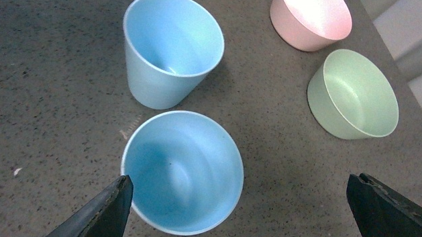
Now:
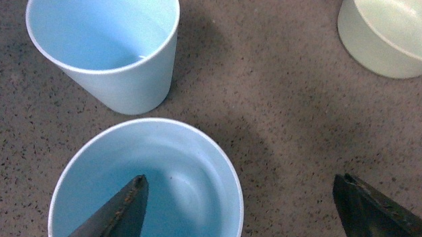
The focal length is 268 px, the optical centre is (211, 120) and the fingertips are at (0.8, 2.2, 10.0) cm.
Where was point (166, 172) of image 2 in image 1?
[168, 158]
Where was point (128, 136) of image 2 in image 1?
[172, 122]
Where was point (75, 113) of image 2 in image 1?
[104, 93]
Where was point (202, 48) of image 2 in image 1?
[211, 74]
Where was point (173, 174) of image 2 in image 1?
[172, 161]
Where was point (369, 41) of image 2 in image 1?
[326, 106]
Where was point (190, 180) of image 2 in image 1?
[185, 170]
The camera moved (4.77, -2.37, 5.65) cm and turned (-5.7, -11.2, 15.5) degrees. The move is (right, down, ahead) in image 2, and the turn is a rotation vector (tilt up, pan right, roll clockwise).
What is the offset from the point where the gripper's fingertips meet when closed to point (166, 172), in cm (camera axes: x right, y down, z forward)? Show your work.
Same point in image 1: (168, 158)
Lens distortion: small
Without the rotation = (168, 158) rotated by (5.7, 11.2, -15.5) degrees = (228, 134)
Parallax in x = 228 - 166 = 62 px
Pixels from centre = 228 - 211 = 17 px
Depth = (focal length × move right - pixels from centre × move ahead) / parallax = (268 × 4.77 - 17 × 5.65) / 62 = (1278.36 - 96.05) / 62 = 1182.31 / 62 = 19.1 cm
Right of the camera = (x - centre x) × depth / focal length = (166 - 211) × 19.1 / 268 = -3.2 cm
Down from the camera = (y - centre y) × depth / focal length = (172 - 120) × 19.1 / 268 = 3.7 cm
Offset = (right, down, depth) - fingertips = (-3.2, 3.7, 19.1) - (0.8, 2.2, 10.0) = (-4.0, 1.5, 9.1) cm
Between the fingers? no
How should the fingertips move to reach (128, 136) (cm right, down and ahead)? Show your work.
Same point in image 1: (172, 122)
Lens distortion: small
Without the rotation = (172, 122) rotated by (5.7, 11.2, -15.5) degrees = (222, 99)
Parallax in x = 222 - 128 = 94 px
Pixels from centre = 222 - 211 = 11 px
Depth = (focal length × move right - pixels from centre × move ahead) / parallax = (268 × 4.77 - 11 × 5.65) / 94 = (1278.36 - 62.15) / 94 = 1216.21 / 94 = 12.9 cm
Right of the camera = (x - centre x) × depth / focal length = (128 - 211) × 12.9 / 268 = -4.0 cm
Down from the camera = (y - centre y) × depth / focal length = (136 - 120) × 12.9 / 268 = 0.8 cm
Offset = (right, down, depth) - fingertips = (-4.0, 0.8, 12.9) - (0.8, 2.2, 10.0) = (-4.8, -1.4, 2.9) cm
Between the fingers? no
